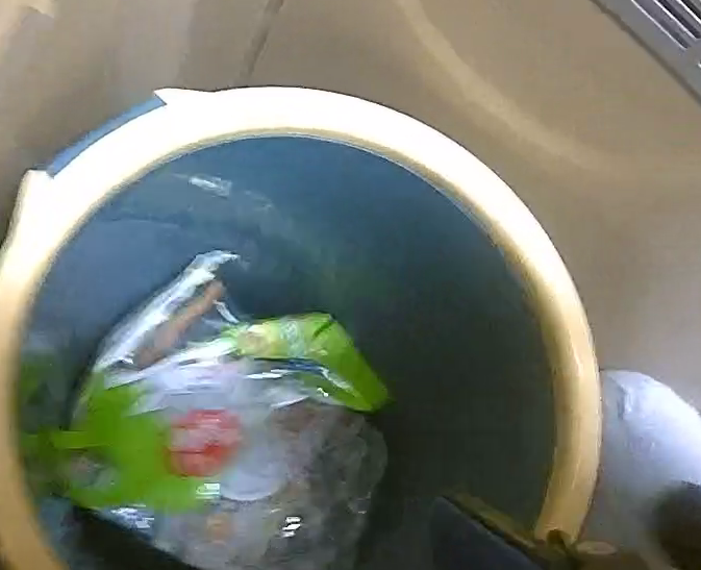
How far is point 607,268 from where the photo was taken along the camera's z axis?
411 mm

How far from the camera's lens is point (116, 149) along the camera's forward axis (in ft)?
1.049

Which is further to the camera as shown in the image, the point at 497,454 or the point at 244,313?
the point at 244,313

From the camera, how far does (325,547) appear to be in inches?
19.52

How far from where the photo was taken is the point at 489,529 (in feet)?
0.407

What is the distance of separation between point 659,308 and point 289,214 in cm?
21.8

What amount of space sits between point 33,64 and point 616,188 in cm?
26.8

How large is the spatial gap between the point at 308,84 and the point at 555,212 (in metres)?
0.153

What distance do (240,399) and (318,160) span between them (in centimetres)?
17.6

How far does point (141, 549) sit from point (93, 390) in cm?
11.5

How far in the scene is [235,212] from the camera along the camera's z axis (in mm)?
444

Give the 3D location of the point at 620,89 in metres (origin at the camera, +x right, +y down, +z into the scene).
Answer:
(0.118, -0.082, 0.312)

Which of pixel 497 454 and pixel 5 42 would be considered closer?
pixel 5 42

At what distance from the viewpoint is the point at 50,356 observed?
41.8 centimetres

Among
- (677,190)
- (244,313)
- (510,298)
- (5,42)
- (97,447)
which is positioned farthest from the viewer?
(244,313)

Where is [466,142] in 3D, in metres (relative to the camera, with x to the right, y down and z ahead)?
(0.062, -0.074, 0.401)

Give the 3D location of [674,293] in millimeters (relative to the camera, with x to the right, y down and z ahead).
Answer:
(176, 3, 393)

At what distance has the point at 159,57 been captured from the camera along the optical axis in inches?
16.67

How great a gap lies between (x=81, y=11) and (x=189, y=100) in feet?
0.224

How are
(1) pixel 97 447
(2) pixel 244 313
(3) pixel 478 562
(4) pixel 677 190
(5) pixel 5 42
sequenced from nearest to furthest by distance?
(3) pixel 478 562, (5) pixel 5 42, (4) pixel 677 190, (1) pixel 97 447, (2) pixel 244 313

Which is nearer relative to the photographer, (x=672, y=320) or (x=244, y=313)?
(x=672, y=320)

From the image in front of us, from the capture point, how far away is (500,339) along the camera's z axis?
409mm

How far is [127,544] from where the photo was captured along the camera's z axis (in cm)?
47.9
